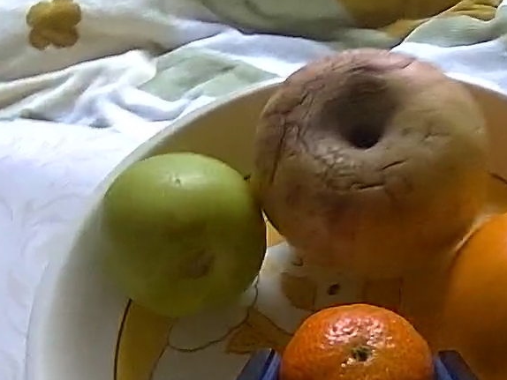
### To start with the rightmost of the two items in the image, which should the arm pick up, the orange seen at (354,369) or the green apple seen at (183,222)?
the orange

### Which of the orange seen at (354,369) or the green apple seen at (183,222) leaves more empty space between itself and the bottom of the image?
the green apple

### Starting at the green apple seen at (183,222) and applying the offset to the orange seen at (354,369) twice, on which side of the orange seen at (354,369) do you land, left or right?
right

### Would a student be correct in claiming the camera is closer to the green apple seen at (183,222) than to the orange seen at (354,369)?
no

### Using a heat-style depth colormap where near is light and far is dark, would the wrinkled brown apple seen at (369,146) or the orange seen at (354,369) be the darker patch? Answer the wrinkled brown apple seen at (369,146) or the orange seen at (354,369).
the wrinkled brown apple

